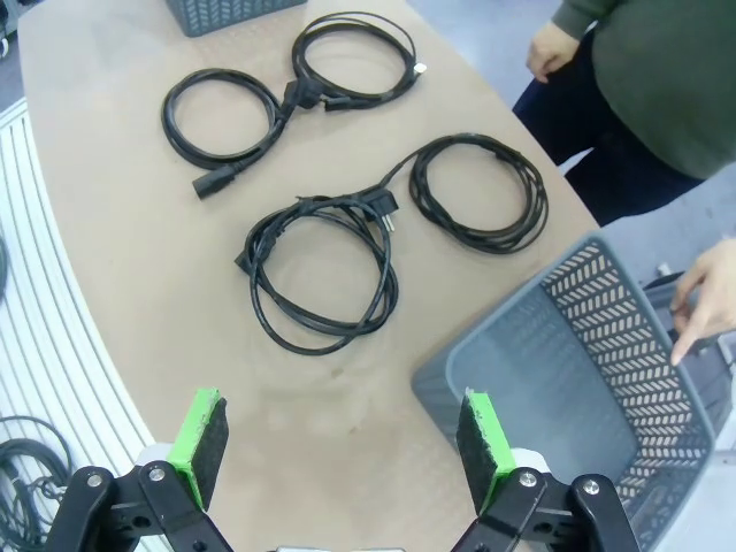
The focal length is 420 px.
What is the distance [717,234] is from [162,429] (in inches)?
107.24

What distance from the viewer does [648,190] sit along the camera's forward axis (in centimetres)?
69.4

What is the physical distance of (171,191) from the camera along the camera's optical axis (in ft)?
1.377

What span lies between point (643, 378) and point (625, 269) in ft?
0.460

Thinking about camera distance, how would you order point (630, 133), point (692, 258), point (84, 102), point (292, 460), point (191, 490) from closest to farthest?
1. point (191, 490)
2. point (292, 460)
3. point (84, 102)
4. point (630, 133)
5. point (692, 258)

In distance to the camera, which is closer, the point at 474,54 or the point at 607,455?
the point at 607,455

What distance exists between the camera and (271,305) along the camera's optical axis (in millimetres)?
408

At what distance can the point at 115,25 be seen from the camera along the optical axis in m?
0.471

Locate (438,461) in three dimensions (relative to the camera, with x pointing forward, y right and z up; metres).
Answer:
(0.396, 0.072, -0.179)

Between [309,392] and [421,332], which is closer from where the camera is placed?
[309,392]

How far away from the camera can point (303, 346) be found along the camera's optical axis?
0.404 m

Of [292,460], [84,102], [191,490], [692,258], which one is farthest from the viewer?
[692,258]

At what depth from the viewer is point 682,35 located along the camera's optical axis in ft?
1.290

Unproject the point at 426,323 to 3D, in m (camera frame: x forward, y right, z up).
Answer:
(0.434, 0.061, -0.040)

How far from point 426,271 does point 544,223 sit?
0.162 meters

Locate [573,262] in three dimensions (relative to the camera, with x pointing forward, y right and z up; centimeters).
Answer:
(40.8, 21.8, 2.4)

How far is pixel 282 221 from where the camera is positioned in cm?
40.4

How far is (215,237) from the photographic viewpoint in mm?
416

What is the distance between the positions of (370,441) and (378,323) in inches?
4.58

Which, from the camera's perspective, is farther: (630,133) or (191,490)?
(630,133)

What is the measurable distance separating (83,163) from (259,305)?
297mm

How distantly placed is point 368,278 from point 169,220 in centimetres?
22.4

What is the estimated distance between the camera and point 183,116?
44.7cm
